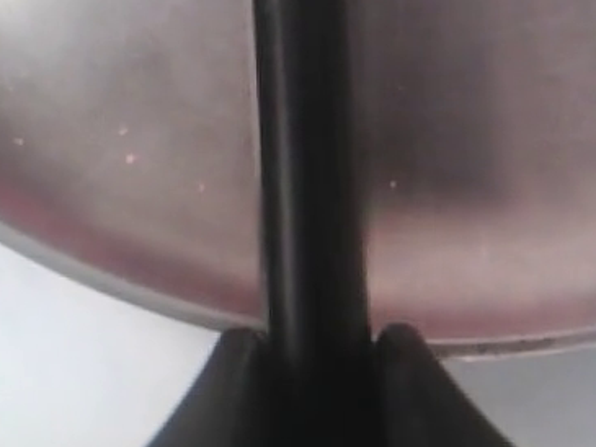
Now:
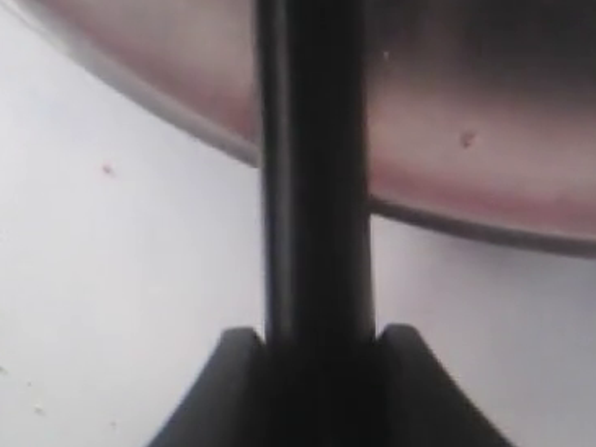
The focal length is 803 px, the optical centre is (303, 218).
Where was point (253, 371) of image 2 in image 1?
on the gripper
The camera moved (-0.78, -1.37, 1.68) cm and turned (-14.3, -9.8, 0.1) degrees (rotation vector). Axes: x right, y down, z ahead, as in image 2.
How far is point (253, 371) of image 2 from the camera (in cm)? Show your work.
Match in image 1: it moves with the camera, so can't triangulate
Depth by eye ≈ 10.0 cm
